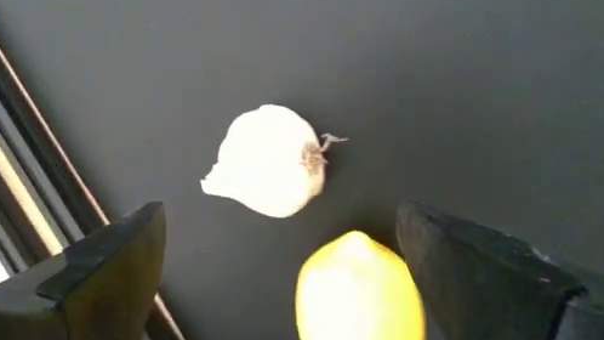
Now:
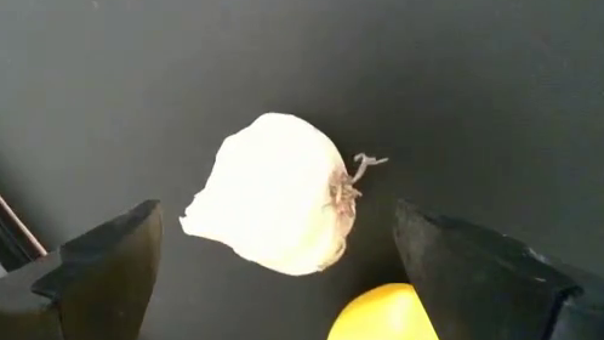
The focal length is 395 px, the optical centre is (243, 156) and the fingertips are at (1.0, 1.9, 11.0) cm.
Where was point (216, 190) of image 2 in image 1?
[228, 162]
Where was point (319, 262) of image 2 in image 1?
[295, 206]
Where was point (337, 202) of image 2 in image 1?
[307, 164]
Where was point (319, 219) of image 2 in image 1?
[296, 177]
